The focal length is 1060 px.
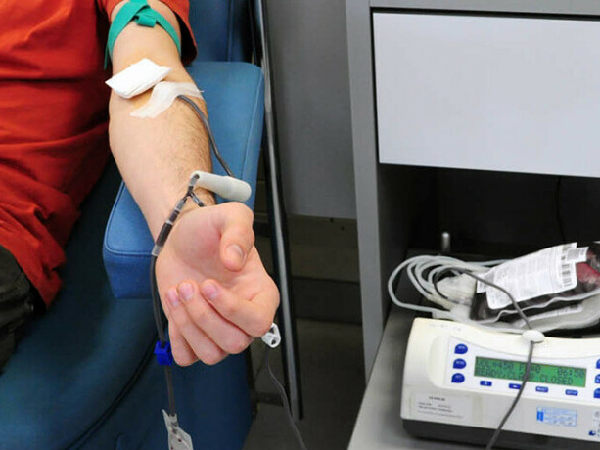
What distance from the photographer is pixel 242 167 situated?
1.21 metres

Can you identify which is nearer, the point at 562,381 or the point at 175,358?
the point at 175,358

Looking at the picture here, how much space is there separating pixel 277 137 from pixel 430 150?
270mm

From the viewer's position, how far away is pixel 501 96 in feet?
4.35

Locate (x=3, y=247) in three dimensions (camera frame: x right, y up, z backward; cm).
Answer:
(-35, -3, -126)

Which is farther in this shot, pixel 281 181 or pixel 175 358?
pixel 281 181

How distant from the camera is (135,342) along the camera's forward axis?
1.31 meters

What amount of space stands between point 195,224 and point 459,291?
650 millimetres

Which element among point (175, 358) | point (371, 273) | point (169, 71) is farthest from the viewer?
point (371, 273)

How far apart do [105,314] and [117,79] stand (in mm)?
299

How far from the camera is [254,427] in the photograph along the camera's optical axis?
6.18 feet

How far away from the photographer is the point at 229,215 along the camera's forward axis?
3.07ft

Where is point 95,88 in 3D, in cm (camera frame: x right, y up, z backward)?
(-29, 19, -150)

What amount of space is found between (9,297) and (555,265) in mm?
696

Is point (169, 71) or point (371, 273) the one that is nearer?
point (169, 71)

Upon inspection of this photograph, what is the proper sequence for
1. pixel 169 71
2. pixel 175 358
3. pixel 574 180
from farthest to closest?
1. pixel 574 180
2. pixel 169 71
3. pixel 175 358

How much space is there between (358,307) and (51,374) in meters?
0.98

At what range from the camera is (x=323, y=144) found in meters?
1.59

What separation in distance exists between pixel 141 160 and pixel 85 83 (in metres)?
0.34

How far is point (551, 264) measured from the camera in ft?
4.63

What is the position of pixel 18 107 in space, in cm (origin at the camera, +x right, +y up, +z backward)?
(-39, 16, -144)

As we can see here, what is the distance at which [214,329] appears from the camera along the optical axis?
3.14ft

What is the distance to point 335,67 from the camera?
59.8 inches
